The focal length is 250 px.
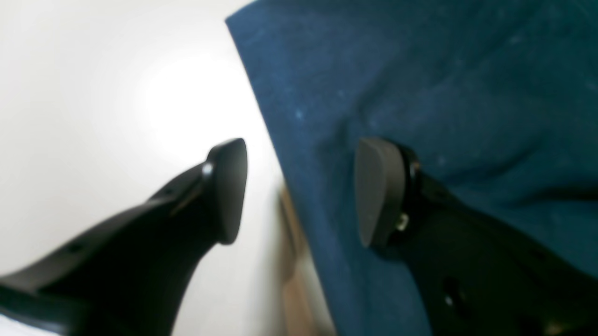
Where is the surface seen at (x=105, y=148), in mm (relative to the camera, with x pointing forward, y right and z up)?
(154, -122, 14)

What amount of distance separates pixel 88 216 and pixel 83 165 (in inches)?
1.24

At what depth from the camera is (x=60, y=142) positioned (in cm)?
16.0

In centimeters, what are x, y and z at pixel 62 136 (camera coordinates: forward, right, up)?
(16.1, -15.5, 2.2)

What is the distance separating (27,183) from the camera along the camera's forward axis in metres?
0.159

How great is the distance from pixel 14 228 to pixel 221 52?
0.555 ft

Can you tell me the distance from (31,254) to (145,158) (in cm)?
9.2

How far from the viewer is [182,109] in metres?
0.152

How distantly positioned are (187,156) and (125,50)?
8.8 cm

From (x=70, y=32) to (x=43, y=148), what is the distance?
8.4cm

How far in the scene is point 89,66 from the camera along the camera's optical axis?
16.7cm

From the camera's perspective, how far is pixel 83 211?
0.150 m

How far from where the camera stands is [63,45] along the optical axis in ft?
0.569

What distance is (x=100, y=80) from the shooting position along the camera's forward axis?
6.45 inches

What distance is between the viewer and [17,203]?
15.7 centimetres

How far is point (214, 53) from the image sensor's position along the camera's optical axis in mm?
157

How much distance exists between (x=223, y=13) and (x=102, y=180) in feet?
0.419

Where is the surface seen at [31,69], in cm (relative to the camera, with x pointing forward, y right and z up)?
(17.4, -19.2, 7.2)
